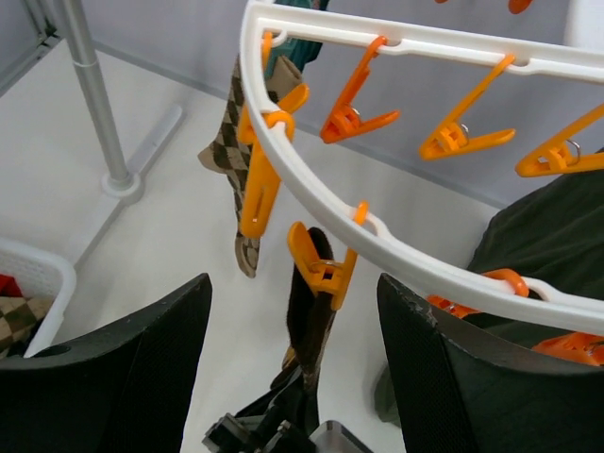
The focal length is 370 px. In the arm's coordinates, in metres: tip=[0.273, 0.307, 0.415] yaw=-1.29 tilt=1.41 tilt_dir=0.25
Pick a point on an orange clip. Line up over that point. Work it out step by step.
Orange clip: pixel (449, 141)
Going straight down, the gripper lands at: (232, 396)
Offset right in the image: about 0.090 m
Offset up in the image: about 0.093 m
Image right, in the arm's axes = (cos(yaw), sin(yaw)) = (cos(-1.29), sin(-1.29)) = (0.277, -0.961)
Image up, in the arm's axes = (-sin(yaw), cos(yaw)) = (0.961, 0.277)
Move = offset right * image right + offset up * image up = 0.090 * (0.277, -0.961) + 0.093 * (0.961, 0.277) = (0.114, -0.061) m
New position = tip + move = (0.273, 0.307) + (0.114, -0.061) = (0.387, 0.246) m
Distance to move = sqrt(0.114^2 + (-0.061)^2) = 0.129 m
Lined up already (within 0.02 m)? 0.129 >= 0.02, so no
